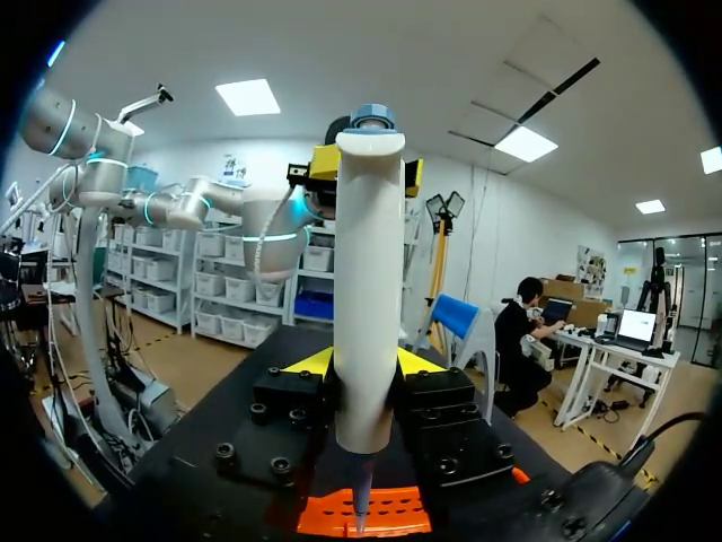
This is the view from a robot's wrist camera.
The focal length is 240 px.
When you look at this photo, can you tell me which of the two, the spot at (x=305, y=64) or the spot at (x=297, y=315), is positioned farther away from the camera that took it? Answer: The spot at (x=297, y=315).
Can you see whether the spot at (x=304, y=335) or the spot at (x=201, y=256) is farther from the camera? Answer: The spot at (x=201, y=256).
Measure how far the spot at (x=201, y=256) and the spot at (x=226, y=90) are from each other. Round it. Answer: 1.8 m.
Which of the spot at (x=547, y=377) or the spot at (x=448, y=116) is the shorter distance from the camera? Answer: The spot at (x=547, y=377).
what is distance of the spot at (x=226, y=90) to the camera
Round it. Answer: 1.6 m.
